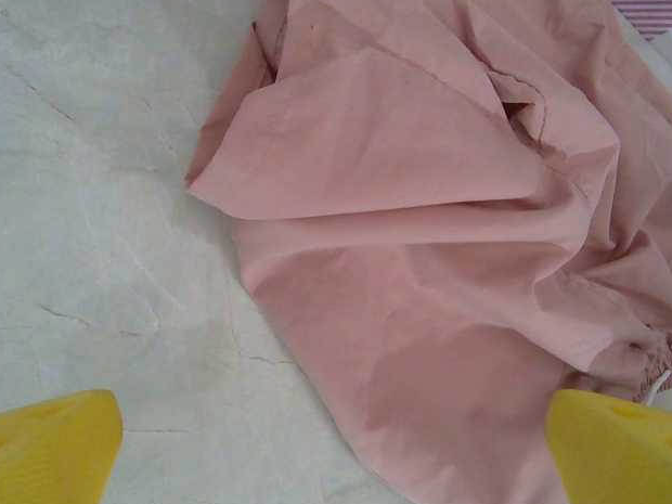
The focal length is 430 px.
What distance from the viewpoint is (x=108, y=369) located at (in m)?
0.217

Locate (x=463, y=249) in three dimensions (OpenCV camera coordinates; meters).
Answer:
(0.086, -0.001, 0.288)

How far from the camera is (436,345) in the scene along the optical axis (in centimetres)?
29.4

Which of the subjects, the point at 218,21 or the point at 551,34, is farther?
the point at 551,34

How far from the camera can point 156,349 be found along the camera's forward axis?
0.748ft

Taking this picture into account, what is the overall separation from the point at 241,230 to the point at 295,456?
139 mm

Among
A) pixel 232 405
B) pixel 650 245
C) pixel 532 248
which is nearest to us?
pixel 232 405

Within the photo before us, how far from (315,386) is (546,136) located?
0.734 feet

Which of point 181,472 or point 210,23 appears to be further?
point 210,23

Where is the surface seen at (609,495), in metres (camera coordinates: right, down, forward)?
(0.048, 0.043, 0.075)

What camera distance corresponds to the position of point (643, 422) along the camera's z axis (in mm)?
74

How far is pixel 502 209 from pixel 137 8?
0.811 feet

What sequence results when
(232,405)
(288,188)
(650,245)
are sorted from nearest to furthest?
(288,188), (232,405), (650,245)

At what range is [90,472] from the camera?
0.083 m

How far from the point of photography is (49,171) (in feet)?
0.706

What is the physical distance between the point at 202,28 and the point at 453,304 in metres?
0.240

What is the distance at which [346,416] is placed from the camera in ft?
0.847

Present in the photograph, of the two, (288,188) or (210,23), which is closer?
(288,188)

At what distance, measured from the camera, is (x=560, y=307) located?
0.298m

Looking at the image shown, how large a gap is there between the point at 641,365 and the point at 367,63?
1.027ft

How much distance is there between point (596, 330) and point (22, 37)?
0.397 meters

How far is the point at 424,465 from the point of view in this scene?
266 millimetres

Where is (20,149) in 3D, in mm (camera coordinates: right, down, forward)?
(-160, -52, 211)
